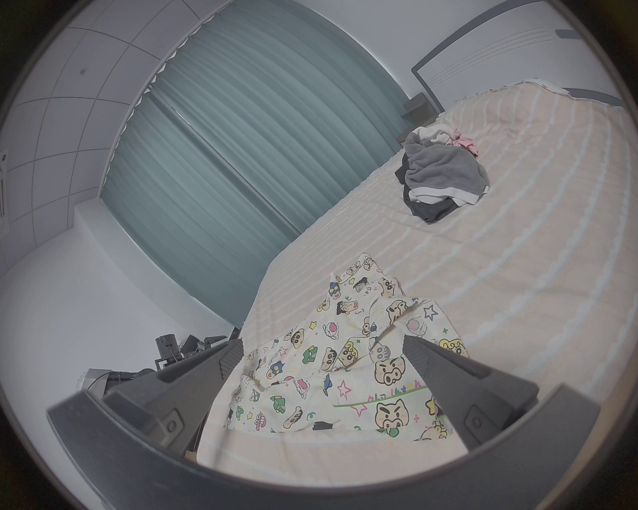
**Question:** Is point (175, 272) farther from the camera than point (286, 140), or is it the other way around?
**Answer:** Point (175, 272)

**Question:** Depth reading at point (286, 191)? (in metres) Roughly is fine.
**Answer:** Approximately 1.5 m

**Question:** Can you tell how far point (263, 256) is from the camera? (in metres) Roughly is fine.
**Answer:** Approximately 1.8 m

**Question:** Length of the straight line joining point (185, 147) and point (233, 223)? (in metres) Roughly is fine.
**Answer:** Approximately 0.9 m

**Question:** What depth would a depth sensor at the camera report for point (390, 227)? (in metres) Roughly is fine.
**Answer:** Approximately 0.5 m

